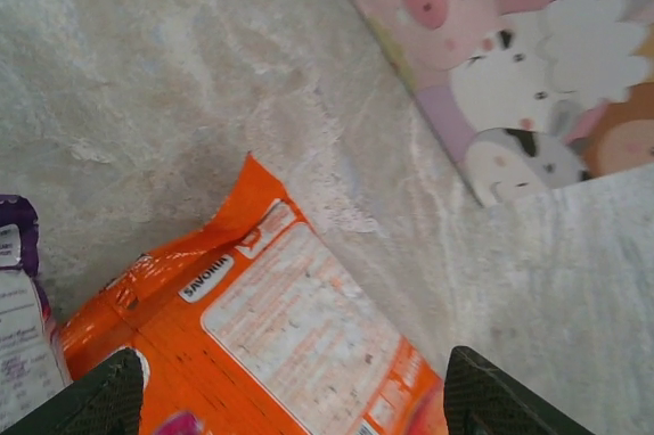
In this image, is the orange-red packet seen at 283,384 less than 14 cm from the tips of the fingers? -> Yes.
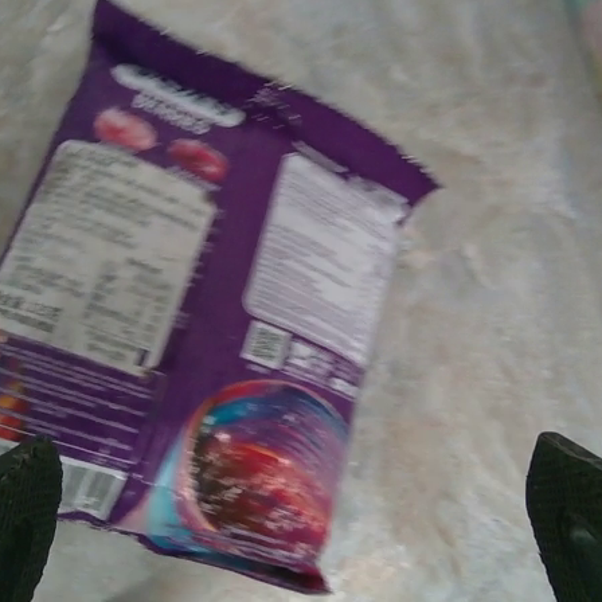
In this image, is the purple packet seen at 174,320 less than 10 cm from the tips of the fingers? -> Yes.
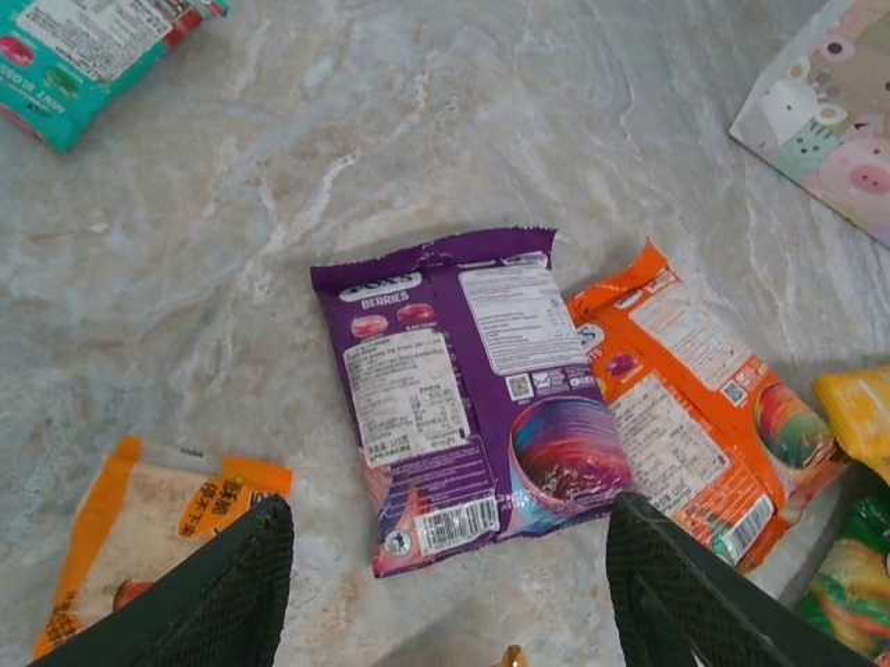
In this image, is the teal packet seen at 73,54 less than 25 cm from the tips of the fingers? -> No.
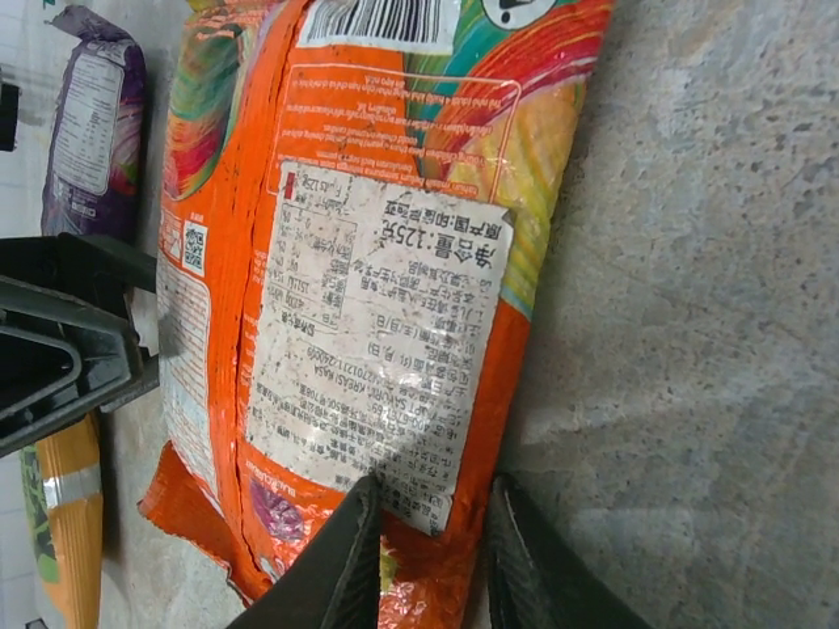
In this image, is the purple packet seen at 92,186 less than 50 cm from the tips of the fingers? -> Yes.
